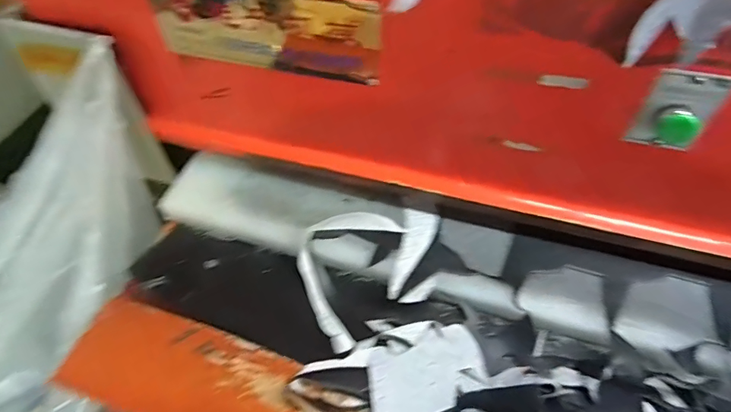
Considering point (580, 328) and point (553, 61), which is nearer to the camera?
point (553, 61)

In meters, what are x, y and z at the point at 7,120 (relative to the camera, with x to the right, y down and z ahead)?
(-0.752, -0.181, 0.910)

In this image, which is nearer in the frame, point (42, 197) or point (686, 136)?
point (686, 136)

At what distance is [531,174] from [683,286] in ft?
0.734

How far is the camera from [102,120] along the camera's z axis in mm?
556

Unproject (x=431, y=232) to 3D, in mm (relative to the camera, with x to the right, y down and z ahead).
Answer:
(87, 34, 601)

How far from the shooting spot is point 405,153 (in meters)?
0.670

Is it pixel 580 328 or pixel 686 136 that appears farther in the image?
pixel 580 328

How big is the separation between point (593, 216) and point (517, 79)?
203 millimetres

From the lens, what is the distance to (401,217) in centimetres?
63.0

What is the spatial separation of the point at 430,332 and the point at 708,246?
33.1 cm

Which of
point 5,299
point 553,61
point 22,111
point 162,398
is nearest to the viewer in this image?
point 553,61

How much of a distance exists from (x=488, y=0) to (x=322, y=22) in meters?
0.169

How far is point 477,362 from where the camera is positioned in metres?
0.535

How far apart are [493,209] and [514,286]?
100 millimetres

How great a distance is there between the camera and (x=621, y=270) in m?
0.578

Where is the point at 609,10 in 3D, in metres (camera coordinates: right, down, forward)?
(0.208, -0.167, 0.373)

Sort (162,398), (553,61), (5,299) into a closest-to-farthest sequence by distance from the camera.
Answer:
1. (553,61)
2. (162,398)
3. (5,299)

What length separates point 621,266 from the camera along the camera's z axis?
1.894ft

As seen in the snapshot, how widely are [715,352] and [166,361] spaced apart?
0.614 m

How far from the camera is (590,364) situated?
20.43 inches

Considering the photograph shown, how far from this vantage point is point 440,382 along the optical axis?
0.503 m

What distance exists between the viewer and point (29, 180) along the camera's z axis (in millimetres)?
564
